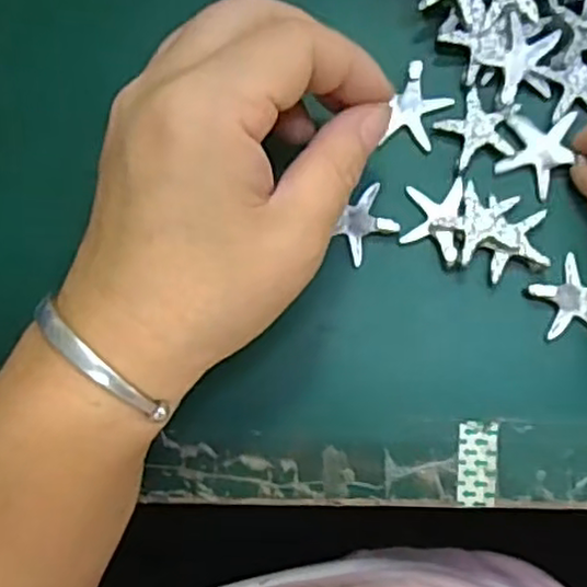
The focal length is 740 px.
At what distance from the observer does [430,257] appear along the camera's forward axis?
0.854 feet

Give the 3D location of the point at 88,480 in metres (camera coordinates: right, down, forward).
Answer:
(-0.059, 0.054, 0.204)

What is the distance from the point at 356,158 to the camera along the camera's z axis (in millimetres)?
225

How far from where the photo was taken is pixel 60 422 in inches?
7.84

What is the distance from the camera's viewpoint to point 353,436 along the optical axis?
254 millimetres

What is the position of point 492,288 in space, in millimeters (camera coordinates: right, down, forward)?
(67, 0, 258)

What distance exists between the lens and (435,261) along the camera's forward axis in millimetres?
260

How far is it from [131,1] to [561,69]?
154 millimetres

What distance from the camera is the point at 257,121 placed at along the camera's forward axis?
197mm

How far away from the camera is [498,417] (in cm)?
25.3

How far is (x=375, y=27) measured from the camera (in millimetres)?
275

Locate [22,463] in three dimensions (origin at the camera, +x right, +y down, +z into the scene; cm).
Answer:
(-7.6, 4.8, 19.9)

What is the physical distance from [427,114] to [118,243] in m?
0.13

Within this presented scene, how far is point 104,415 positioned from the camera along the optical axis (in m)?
0.20

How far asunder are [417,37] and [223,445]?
0.16m

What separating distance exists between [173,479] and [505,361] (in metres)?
0.12

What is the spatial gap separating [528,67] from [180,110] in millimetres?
135

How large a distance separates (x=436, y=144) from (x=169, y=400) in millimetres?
130
